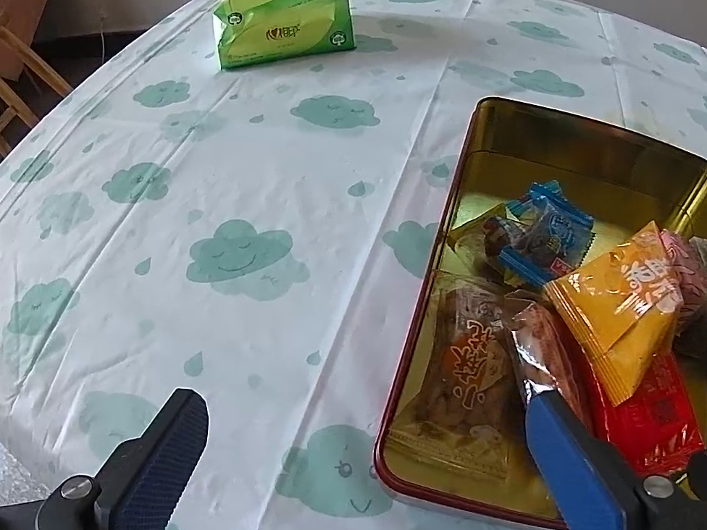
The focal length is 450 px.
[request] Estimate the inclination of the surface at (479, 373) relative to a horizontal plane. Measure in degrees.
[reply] 13
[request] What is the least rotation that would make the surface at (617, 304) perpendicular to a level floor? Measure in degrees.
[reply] 49
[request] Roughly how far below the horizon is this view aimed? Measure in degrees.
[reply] 55
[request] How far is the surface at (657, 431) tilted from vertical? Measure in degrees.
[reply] 86
